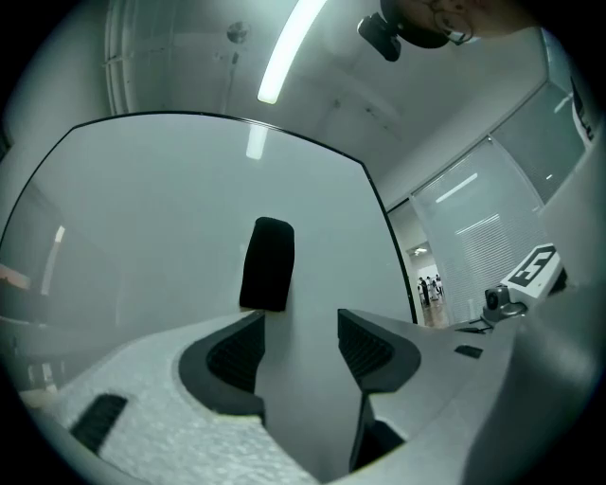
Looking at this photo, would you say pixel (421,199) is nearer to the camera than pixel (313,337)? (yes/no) no
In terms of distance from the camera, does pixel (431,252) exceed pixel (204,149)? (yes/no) yes
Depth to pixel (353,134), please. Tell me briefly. Roughly 1.93 m from the viewpoint.
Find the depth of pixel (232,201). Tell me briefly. Looks like 0.20 m.
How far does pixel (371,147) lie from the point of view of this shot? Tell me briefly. 2.09 m from the camera.
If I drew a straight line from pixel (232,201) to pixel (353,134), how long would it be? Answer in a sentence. I get 2.58 m.
